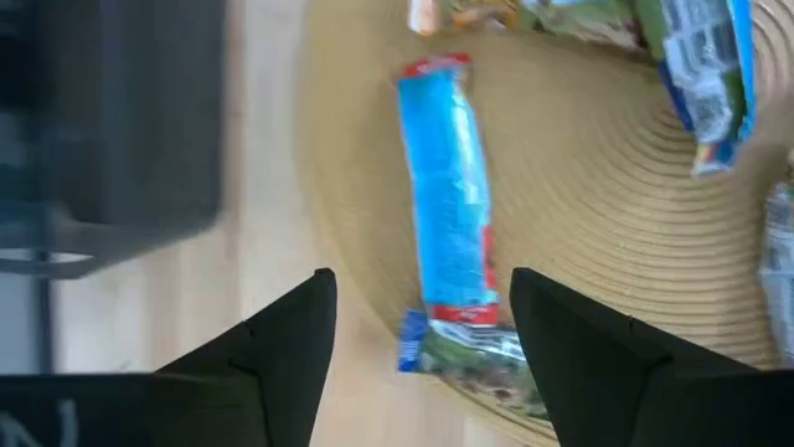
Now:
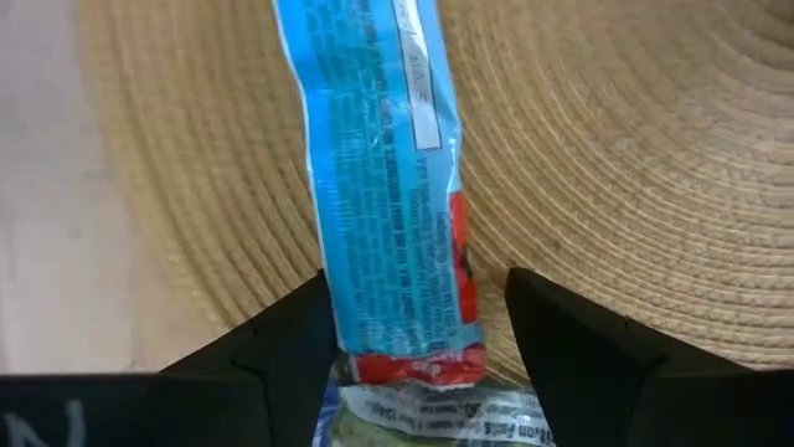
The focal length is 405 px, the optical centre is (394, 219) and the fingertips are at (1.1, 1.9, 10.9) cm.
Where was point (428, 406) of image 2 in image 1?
[473, 335]
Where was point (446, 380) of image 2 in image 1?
[479, 321]
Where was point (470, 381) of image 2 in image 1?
[492, 323]
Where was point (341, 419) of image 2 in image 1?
[430, 335]
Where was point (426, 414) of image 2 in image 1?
[473, 339]
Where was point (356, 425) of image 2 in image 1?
[438, 338]
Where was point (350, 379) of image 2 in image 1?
[434, 318]
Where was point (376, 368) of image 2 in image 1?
[444, 312]
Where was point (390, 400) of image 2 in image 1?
[453, 328]
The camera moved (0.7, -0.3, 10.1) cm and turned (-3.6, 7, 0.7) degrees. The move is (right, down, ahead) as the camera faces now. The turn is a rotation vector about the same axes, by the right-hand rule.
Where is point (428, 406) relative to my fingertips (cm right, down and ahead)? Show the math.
Match in image 1: (473, 335)
Lens distortion: small
Without the rotation = (473, 335) rotated by (3.6, -7, -0.7) degrees = (423, 306)
Disparity in y = 306 - 406 = -100 px
Pixels from centre = 306 - 219 = 87 px
Depth = (focal length × move down - pixels from centre × move ahead) / disparity = (405 × (-0.3) - 87 × 10.1) / (-100) = (-121.5 - 878.7) / (-100) = -1000.2 / (-100) = 10.0 cm
Right of the camera = (x - centre x) × depth / focal length = (428 - 394) × 10.0 / 405 = 0.8 cm
Down from the camera = (y - centre y) × depth / focal length = (406 - 219) × 10.0 / 405 = 4.6 cm
From the fingertips = (right, down, depth) - fingertips = (0.8, 4.6, 10.0) - (1.1, 1.9, 10.9) = (-0.3, 2.7, -0.9) cm
Between the fingers? no
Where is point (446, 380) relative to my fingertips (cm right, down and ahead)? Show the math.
Match in image 1: (479, 321)
Lens distortion: small
Without the rotation = (479, 321) rotated by (3.6, -7, -0.7) degrees = (429, 292)
Disparity in y = 292 - 380 = -88 px
Pixels from centre = 292 - 219 = 73 px
Depth = (focal length × move down - pixels from centre × move ahead) / disparity = (405 × (-0.3) - 73 × 10.1) / (-88) = (-121.5 - 737.3) / (-88) = -858.8 / (-88) = 9.8 cm
Right of the camera = (x - centre x) × depth / focal length = (446 - 394) × 9.8 / 405 = 1.3 cm
Down from the camera = (y - centre y) × depth / focal length = (380 - 219) × 9.8 / 405 = 3.9 cm
From the fingertips = (right, down, depth) - fingertips = (1.3, 3.9, 9.8) - (1.1, 1.9, 10.9) = (0.2, 2.0, -1.1) cm
Between the fingers? maybe
